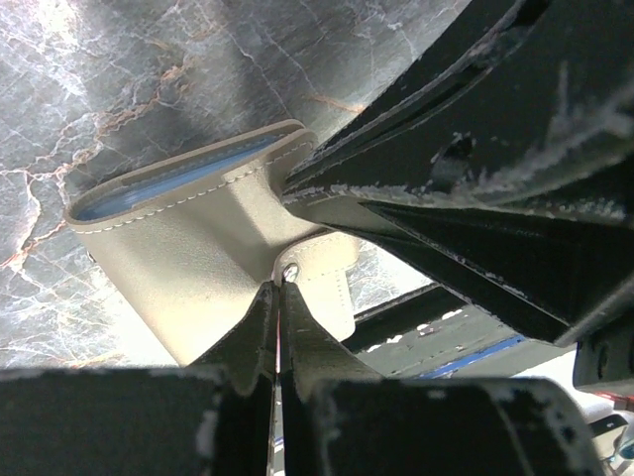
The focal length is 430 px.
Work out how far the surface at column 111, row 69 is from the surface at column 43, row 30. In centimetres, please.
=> My estimate is 1.7 centimeters.
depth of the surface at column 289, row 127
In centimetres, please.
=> The camera is 13.0 centimeters from the surface at column 289, row 127.
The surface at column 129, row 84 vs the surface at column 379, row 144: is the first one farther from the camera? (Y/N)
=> Y.
